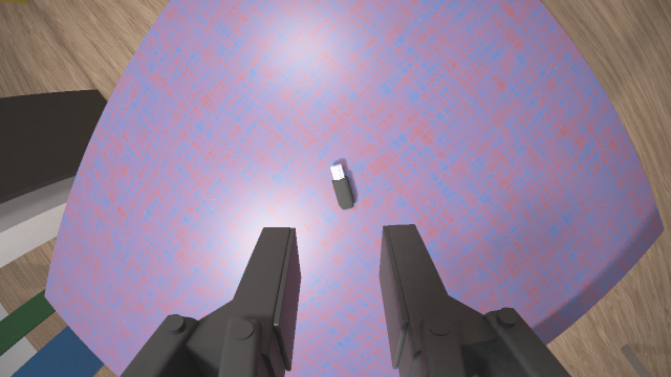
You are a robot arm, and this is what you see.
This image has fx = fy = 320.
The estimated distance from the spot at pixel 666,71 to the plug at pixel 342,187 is 1951mm.
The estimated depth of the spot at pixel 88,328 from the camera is 524mm.
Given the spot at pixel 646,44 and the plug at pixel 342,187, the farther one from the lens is the spot at pixel 646,44.
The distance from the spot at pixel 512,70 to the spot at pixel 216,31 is 342mm.
